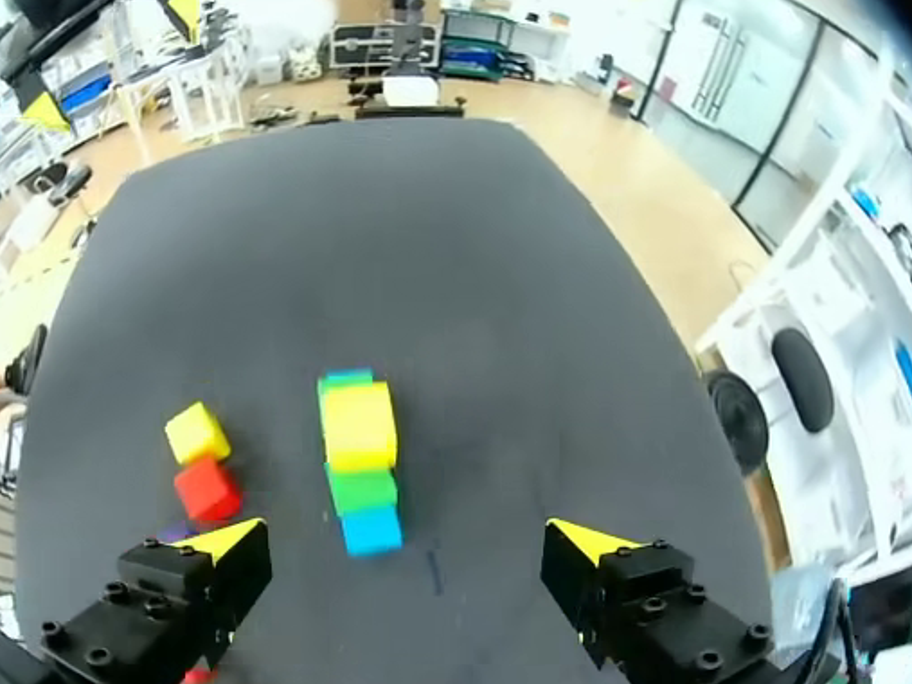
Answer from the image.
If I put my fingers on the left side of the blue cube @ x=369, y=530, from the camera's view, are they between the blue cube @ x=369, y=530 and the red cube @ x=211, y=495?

yes

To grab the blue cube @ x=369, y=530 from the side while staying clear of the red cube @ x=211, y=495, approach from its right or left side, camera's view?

right

